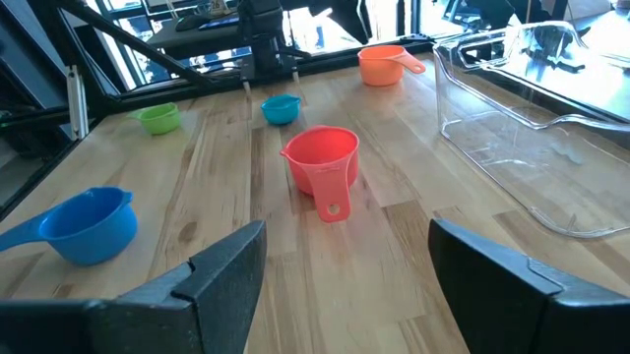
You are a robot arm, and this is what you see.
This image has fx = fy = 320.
how far left or right do the fingers have to go to be in line with the blue measuring cup at x=96, y=242
Round it.
Answer: It comes to 22 cm left.
What forward distance along the approach axis separates the fingertips from the blue measuring cup at x=96, y=242? Round it.
Answer: 16 cm.
